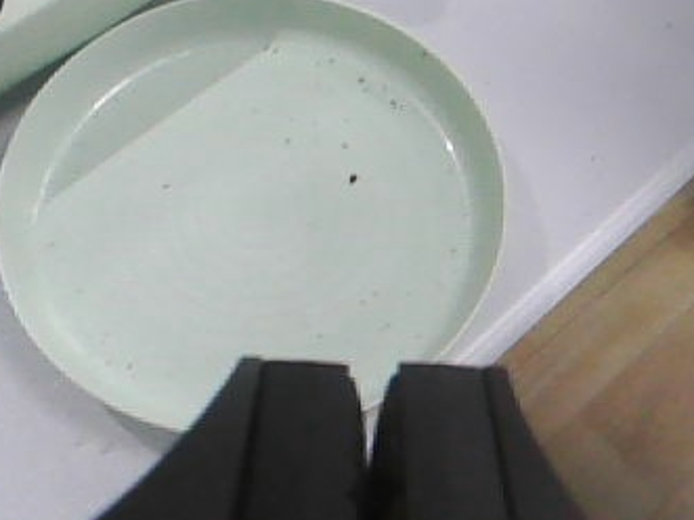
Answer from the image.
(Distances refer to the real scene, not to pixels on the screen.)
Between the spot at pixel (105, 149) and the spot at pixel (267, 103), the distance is 6.5 cm.
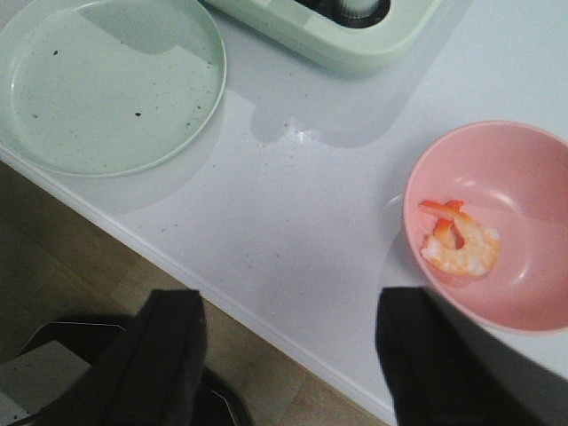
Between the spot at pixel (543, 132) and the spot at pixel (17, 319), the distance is 117.1 cm.
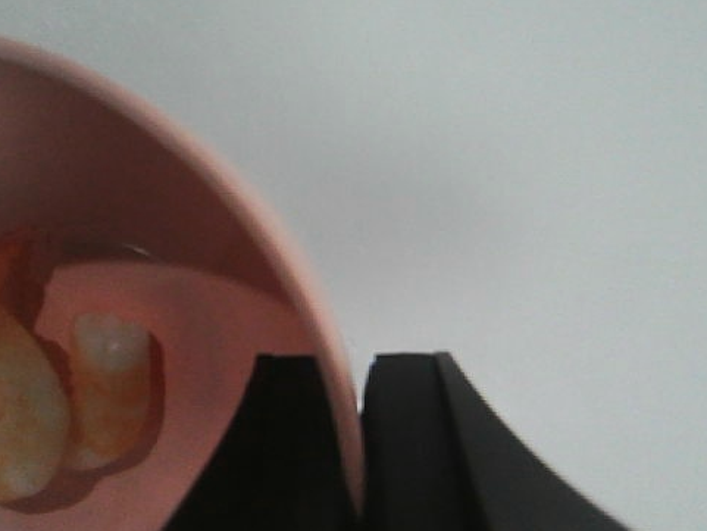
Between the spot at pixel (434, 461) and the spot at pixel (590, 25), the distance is 16.2 cm.
